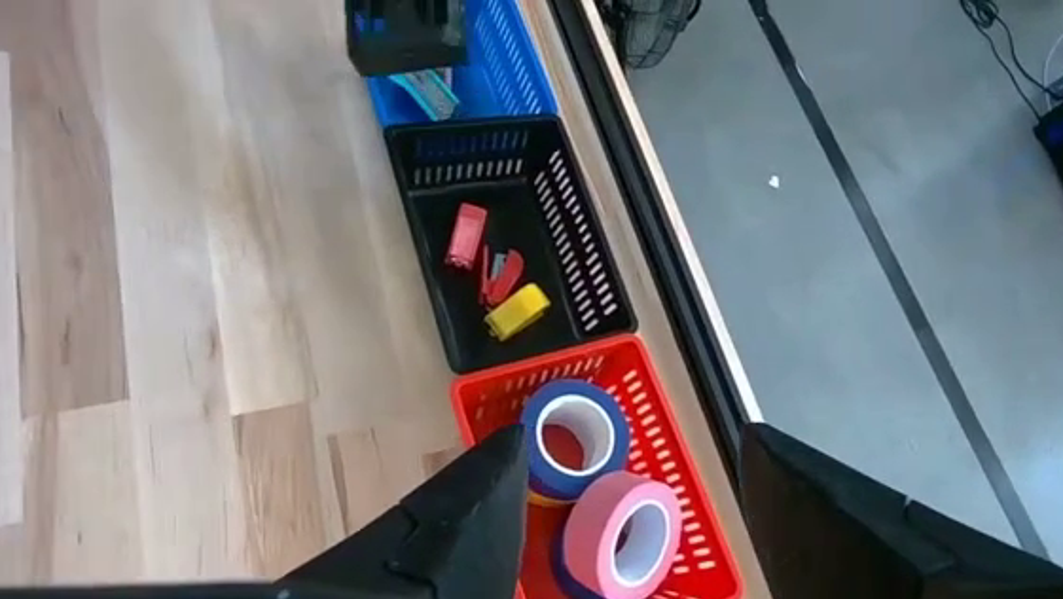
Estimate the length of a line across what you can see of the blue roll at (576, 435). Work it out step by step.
True size ≈ 5.8 cm
Opposite edges: (570, 380), (583, 489)
Apparent size = √((583 - 570)² + (489 - 380)²) = 110 px
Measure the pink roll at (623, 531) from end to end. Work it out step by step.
True size ≈ 5.9 cm
Opposite edges: (602, 596), (642, 476)
Apparent size = √((642 - 602)² + (596 - 476)²) = 126 px
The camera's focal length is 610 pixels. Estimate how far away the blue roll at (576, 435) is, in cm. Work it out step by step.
Depth = focal length × true size / apparent size = 610 × 5.8 / 110 = 32.2 cm
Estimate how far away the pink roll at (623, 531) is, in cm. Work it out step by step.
Depth = focal length × true size / apparent size = 610 × 5.9 / 126 = 28.6 cm
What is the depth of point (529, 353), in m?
0.39
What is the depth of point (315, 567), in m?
0.06
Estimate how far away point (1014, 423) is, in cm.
171.8
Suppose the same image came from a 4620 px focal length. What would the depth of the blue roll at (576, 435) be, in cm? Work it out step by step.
Depth = focal length × true size / apparent size = 4620 × 5.8 / 110 = 243.6 cm
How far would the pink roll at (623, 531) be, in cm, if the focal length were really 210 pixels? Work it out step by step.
Depth = focal length × true size / apparent size = 210 × 5.9 / 126 = 9.8 cm
